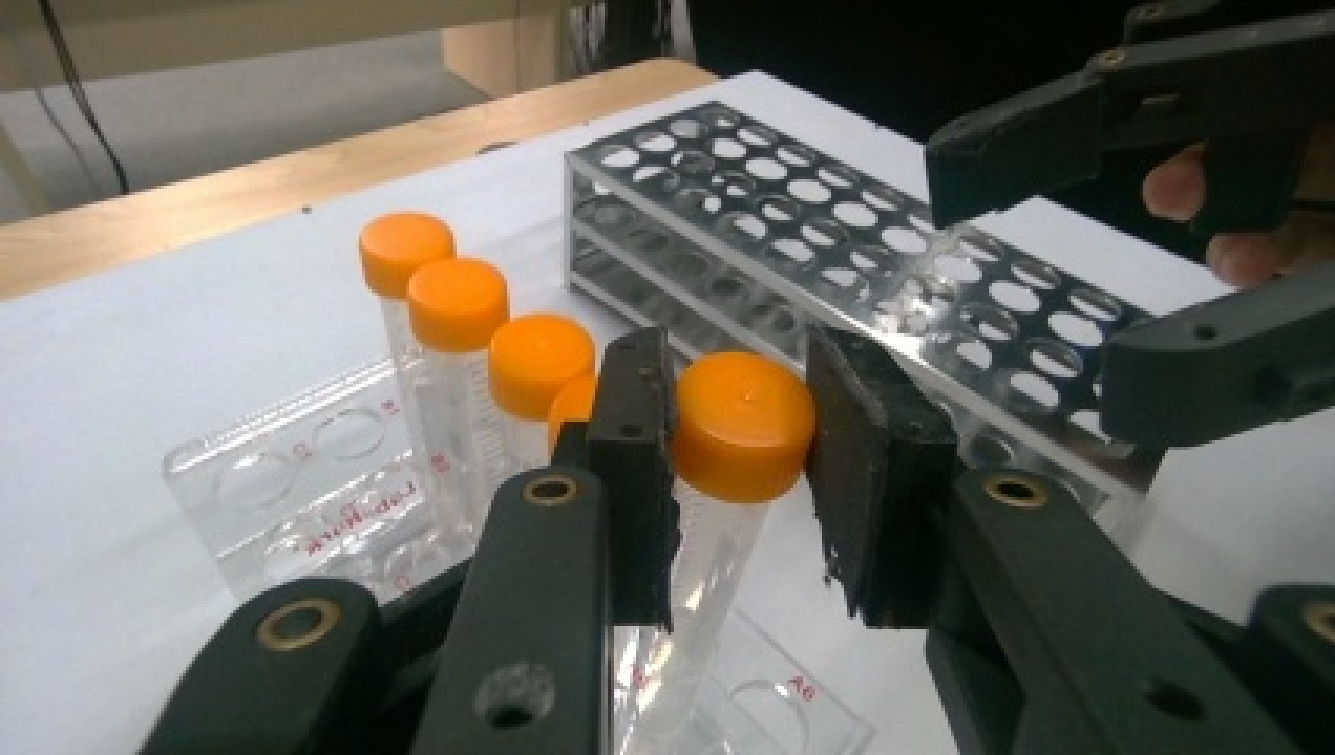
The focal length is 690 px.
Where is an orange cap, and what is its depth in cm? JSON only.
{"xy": [404, 240], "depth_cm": 15.3}
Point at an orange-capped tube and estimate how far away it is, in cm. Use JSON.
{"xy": [458, 287], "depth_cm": 14.3}
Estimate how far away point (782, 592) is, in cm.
23.6
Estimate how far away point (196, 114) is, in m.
1.858
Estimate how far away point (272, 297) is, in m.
0.314
